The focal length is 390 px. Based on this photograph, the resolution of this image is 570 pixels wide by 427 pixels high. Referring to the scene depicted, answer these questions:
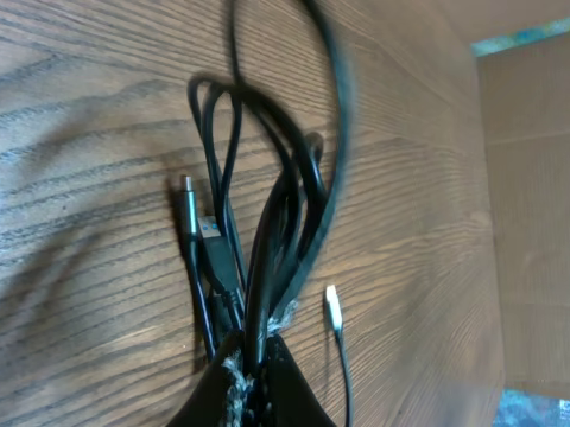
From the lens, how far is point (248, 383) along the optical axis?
7.5cm

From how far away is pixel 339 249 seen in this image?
32.4 centimetres

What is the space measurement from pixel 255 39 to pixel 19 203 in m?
0.179

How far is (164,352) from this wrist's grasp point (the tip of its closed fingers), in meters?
0.103

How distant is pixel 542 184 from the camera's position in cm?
89.4

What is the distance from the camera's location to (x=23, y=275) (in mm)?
132

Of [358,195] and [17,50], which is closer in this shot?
[17,50]

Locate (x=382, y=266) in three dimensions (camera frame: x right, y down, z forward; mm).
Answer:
(98, 53, 397)

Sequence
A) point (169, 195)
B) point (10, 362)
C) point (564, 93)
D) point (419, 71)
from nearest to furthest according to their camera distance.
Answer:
point (10, 362) < point (169, 195) < point (419, 71) < point (564, 93)

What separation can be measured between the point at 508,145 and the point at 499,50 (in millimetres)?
223

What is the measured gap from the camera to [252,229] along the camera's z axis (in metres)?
0.236

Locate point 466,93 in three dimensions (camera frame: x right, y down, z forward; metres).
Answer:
(0.368, -0.246, 0.807)

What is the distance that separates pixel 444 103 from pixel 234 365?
2.216ft

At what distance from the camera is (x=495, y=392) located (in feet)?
2.744

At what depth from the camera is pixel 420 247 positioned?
0.502 metres

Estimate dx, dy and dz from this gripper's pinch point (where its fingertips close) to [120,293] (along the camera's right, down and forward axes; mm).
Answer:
(-64, 1, 68)

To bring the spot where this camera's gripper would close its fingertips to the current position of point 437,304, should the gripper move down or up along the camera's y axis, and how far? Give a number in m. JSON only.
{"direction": "down", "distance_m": 0.091}

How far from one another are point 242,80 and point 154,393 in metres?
0.181

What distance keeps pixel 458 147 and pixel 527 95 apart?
33.0cm

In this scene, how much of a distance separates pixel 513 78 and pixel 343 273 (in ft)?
2.752

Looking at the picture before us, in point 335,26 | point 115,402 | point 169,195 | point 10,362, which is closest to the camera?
point 10,362

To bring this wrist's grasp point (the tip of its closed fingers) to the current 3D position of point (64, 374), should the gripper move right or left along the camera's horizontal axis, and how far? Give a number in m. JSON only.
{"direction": "left", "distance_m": 0.077}

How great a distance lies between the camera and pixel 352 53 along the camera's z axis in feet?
1.227

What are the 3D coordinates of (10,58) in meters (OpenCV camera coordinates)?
(-0.100, -0.056, 0.133)

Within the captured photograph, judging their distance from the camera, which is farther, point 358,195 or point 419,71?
point 419,71

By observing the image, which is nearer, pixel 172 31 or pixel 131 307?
pixel 131 307

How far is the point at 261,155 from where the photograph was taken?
0.816ft
